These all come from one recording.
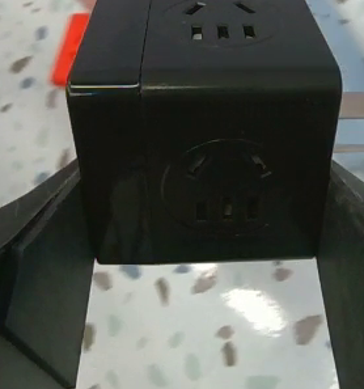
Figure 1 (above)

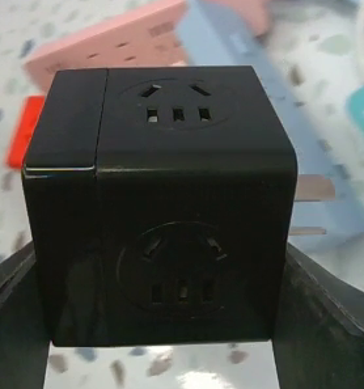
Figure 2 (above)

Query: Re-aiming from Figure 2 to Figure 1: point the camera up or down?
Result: down
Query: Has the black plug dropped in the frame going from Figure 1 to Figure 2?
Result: yes
